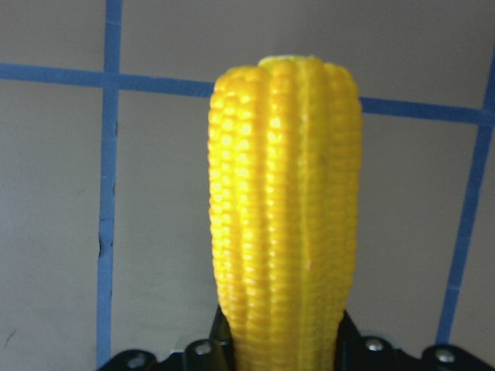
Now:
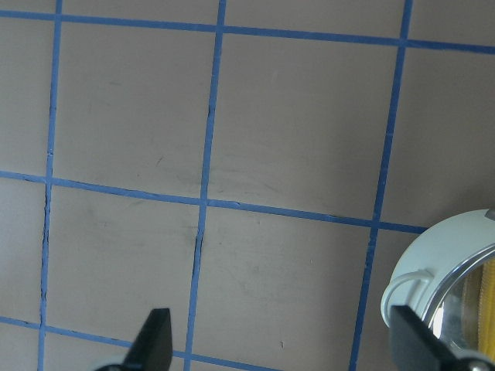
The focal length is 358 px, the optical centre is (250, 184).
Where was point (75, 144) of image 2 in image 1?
out of view
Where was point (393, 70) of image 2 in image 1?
[466, 171]
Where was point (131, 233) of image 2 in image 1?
out of view
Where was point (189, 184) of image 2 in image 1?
out of view
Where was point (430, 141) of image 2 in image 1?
out of view
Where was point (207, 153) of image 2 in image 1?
[103, 325]
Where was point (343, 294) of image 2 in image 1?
out of view
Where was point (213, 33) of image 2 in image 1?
[99, 89]
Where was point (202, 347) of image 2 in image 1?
out of view
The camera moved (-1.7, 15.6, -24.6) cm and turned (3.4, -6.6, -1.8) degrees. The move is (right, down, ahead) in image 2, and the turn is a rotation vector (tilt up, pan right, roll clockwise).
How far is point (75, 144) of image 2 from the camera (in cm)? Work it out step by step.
Match in image 1: out of view, so can't triangulate
Depth by eye ≈ 52.7 cm
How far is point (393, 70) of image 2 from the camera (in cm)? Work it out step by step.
Match in image 1: (466, 171)
Lens distortion: small
With the camera's turn undone = (466, 171) rotated by (-3.4, 6.6, 1.8) degrees = (527, 200)
Shift in x = 527 - 393 = 134 px
Pixels from centre = 527 - 250 = 277 px
Depth = (focal length * move right - pixels from centre * move ahead) / shift = (358 * (-1.7) - 277 * (-24.6)) / 134 = (-608.6 - (-6814.2)) / 134 = 6205.6 / 134 = 46.3 cm
